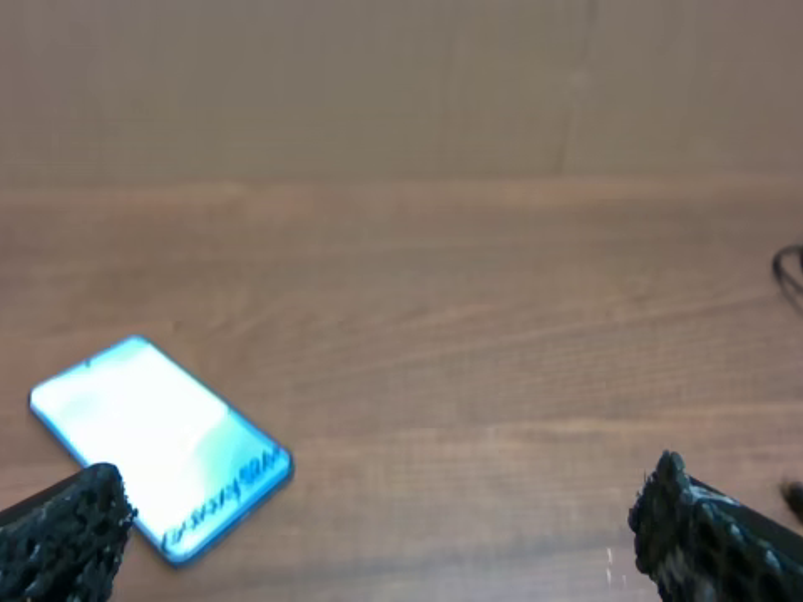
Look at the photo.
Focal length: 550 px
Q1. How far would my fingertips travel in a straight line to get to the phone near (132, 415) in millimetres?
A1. roughly 256 mm

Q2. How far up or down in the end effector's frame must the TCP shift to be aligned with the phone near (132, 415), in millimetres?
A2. down 119 mm

